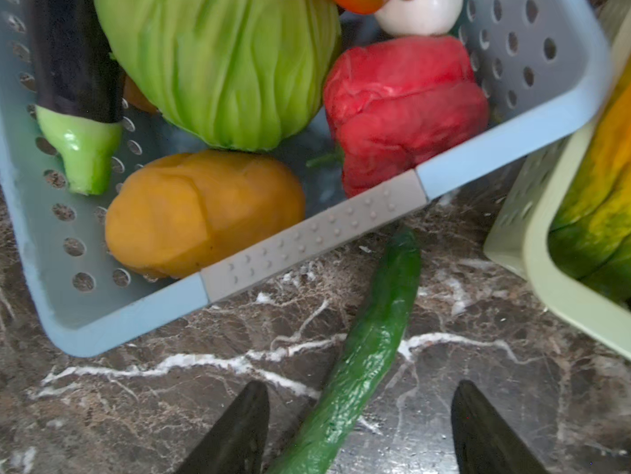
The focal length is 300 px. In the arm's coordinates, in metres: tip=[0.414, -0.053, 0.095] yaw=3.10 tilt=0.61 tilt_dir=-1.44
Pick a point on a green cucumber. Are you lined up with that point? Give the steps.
Green cucumber: at (365, 351)
Going straight down, the gripper lands at: (370, 351)
Error right in the picture ≈ -0.003 m
Error up in the picture ≈ 0.000 m
Picture right, in the arm's axes = (cos(yaw), sin(yaw)) = (cos(3.10), sin(3.10)) = (-0.999, 0.042)
Picture up, in the arm's axes = (-sin(yaw), cos(yaw)) = (-0.042, -0.999)
Move = error right * picture right + error up * picture up = -0.003 * (-0.999, 0.042) + 0.000 * (-0.042, -0.999) = (0.003, 0.000) m
Goal = tip + move = (0.414, -0.053) + (0.003, 0.000) = (0.417, -0.053) m
Distance to move = sqrt(0.003^2 + 0.000^2) = 0.003 m
Lined up (within 0.02 m)? 0.003 < 0.02, so yes
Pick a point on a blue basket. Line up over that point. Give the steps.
Blue basket: at (314, 235)
Going straight down, the gripper lands at: (370, 351)
Error right in the picture ≈ -0.013 m
Error up in the picture ≈ 0.049 m
Picture right, in the arm's axes = (cos(yaw), sin(yaw)) = (cos(3.10), sin(3.10)) = (-0.999, 0.042)
Picture up, in the arm's axes = (-sin(yaw), cos(yaw)) = (-0.042, -0.999)
Move = error right * picture right + error up * picture up = -0.013 * (-0.999, 0.042) + 0.049 * (-0.042, -0.999) = (0.011, -0.049) m
Goal = tip + move = (0.414, -0.053) + (0.011, -0.049) = (0.425, -0.102) m
Distance to move = sqrt(0.011^2 + (-0.049)^2) = 0.050 m
Lined up already (within 0.02 m)? 0.050 >= 0.02, so no
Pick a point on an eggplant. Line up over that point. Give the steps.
Eggplant: at (73, 54)
Going straight down, the gripper lands at: (370, 351)
Error right in the picture ≈ -0.120 m
Error up in the picture ≈ 0.124 m
Picture right, in the arm's axes = (cos(yaw), sin(yaw)) = (cos(3.10), sin(3.10)) = (-0.999, 0.042)
Picture up, in the arm's axes = (-sin(yaw), cos(yaw)) = (-0.042, -0.999)
Move = error right * picture right + error up * picture up = -0.120 * (-0.999, 0.042) + 0.124 * (-0.042, -0.999) = (0.115, -0.129) m
Goal = tip + move = (0.414, -0.053) + (0.115, -0.129) = (0.529, -0.182) m
Distance to move = sqrt(0.115^2 + (-0.129)^2) = 0.173 m
Lined up already (within 0.02 m)? 0.173 >= 0.02, so no
